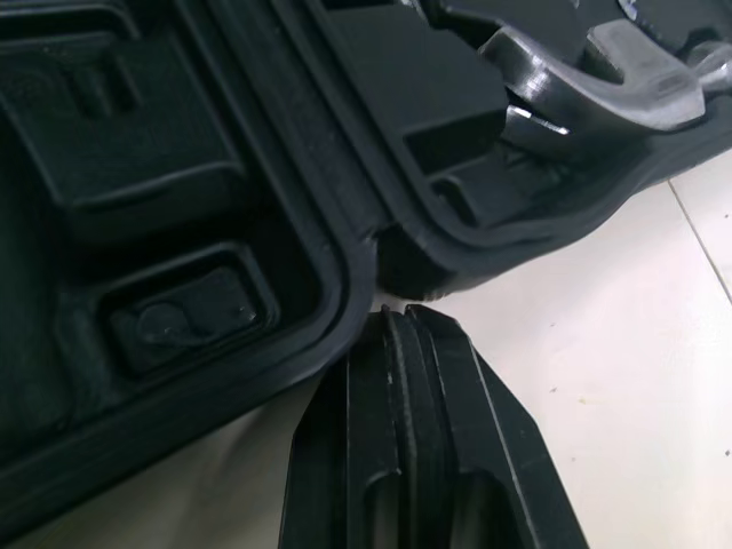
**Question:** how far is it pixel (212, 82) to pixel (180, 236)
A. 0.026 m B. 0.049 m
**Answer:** A. 0.026 m

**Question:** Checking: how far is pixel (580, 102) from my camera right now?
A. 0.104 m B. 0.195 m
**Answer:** A. 0.104 m

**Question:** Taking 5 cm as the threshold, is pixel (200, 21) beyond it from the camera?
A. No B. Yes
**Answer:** B. Yes

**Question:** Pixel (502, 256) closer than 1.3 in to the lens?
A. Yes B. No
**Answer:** B. No

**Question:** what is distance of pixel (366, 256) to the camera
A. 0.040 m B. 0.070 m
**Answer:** B. 0.070 m

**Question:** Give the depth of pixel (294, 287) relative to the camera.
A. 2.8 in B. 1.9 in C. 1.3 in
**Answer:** A. 2.8 in

